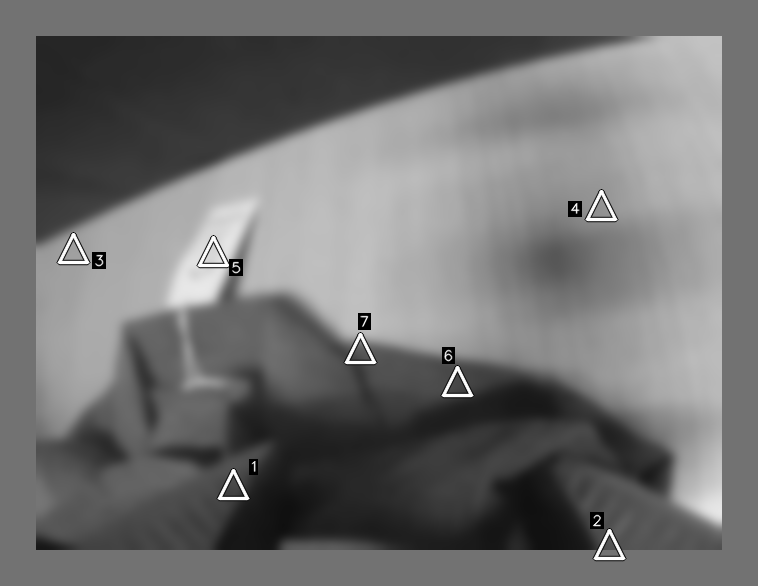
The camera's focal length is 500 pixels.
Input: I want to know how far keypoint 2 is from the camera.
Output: 8.4 cm.
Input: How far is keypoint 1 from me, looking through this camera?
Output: 12.4 cm.
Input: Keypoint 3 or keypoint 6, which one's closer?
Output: Keypoint 6.
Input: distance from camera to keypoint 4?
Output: 20.2 cm.
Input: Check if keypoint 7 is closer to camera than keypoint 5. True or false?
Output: True.
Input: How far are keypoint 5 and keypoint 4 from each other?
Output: 23.4 cm.
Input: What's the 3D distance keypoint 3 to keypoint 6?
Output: 44.1 cm.
